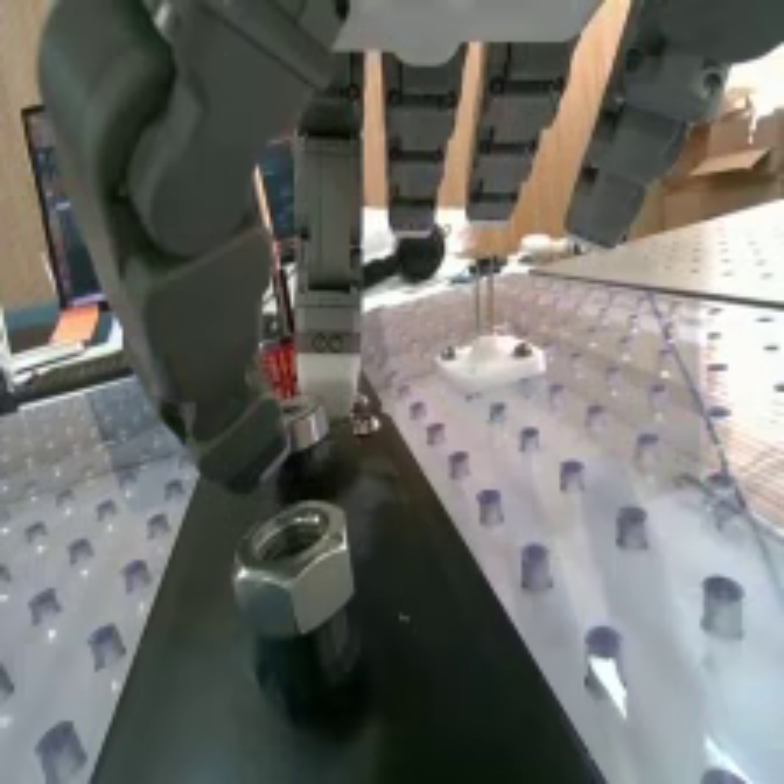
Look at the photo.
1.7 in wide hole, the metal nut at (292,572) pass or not yes
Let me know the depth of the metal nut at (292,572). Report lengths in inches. 3 in
